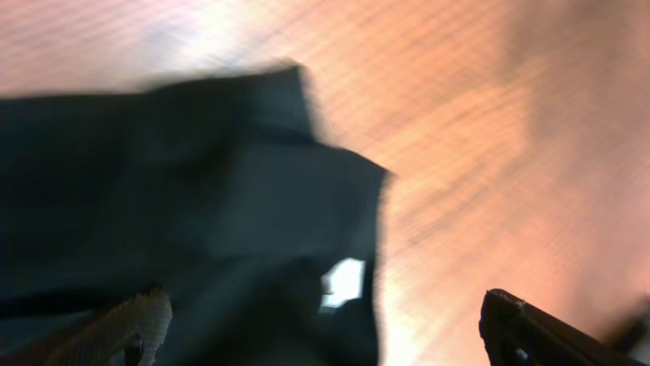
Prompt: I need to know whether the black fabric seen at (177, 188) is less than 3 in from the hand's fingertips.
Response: no

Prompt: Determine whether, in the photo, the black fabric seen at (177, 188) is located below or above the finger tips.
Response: above

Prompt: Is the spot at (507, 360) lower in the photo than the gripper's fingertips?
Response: yes

